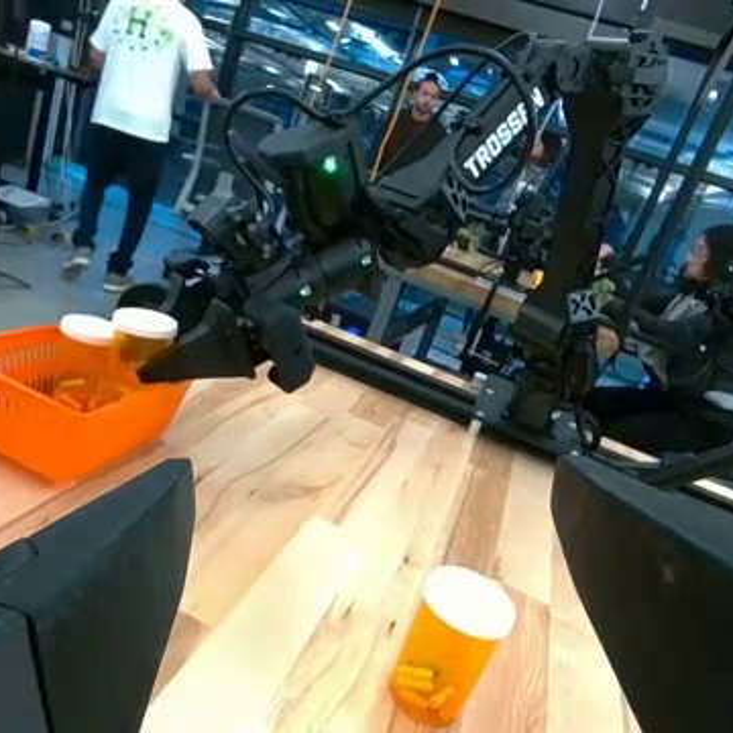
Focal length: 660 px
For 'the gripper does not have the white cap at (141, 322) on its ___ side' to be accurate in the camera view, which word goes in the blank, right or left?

right

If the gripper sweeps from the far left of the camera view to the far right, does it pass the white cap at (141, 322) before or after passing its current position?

before

